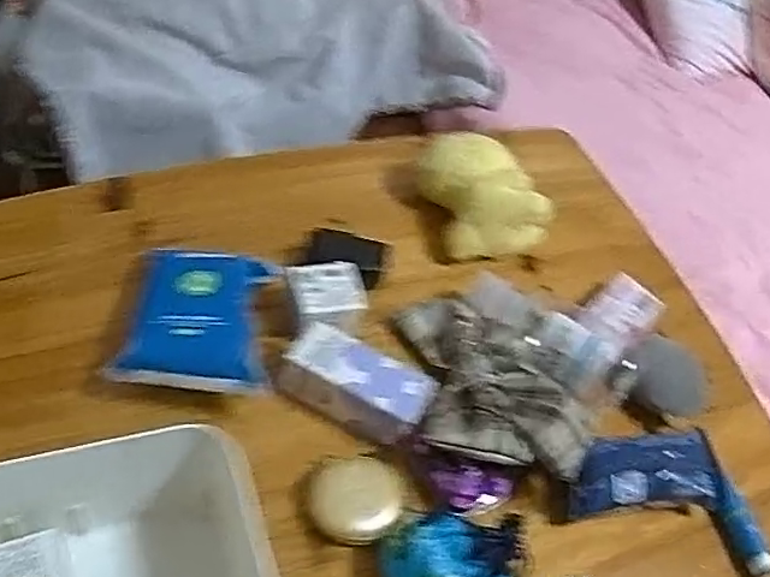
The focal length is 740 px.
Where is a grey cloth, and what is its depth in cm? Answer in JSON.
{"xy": [244, 49], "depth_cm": 75.2}
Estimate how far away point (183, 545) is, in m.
0.377
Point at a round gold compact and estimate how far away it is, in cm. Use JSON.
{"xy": [351, 498], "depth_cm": 37.9}
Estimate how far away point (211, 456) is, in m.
0.353
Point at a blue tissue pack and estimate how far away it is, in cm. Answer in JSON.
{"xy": [191, 322], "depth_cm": 40.7}
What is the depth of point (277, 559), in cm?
37.1
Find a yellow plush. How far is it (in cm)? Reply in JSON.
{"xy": [477, 190], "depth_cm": 47.5}
